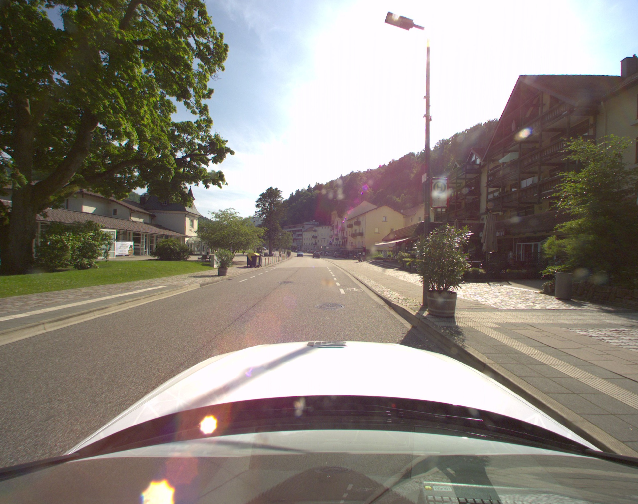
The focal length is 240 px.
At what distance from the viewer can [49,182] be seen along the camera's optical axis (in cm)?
1145

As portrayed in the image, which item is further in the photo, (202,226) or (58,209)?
(202,226)

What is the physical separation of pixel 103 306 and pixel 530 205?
100 ft

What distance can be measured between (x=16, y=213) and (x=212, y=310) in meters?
12.3

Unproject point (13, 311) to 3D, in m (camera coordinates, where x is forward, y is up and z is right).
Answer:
(5.38, -1.36, -6.98)

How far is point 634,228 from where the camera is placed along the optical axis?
789 cm

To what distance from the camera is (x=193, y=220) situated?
156 ft

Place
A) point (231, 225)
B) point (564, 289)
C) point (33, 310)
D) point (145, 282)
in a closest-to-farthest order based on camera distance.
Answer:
point (33, 310) < point (564, 289) < point (145, 282) < point (231, 225)

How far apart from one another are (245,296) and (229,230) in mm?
20973

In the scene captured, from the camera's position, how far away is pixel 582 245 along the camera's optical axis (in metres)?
7.26

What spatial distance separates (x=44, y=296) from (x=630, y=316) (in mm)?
14773

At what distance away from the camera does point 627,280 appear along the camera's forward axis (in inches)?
261

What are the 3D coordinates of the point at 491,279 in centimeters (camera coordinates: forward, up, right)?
(1228, -149, 863)

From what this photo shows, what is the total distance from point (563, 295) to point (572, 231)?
230 centimetres

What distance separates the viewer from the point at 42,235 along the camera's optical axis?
37.0 feet

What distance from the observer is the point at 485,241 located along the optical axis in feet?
53.1

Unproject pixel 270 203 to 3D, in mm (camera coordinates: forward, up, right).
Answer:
(55297, 10692, -12287)

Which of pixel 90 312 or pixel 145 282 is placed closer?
pixel 90 312

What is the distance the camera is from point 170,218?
4390 cm

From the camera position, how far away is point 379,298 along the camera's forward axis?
25.8 feet

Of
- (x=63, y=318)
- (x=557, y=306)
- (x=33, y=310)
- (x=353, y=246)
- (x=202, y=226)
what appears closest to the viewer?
(x=63, y=318)

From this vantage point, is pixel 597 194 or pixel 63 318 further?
pixel 597 194

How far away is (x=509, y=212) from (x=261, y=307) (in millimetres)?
28878
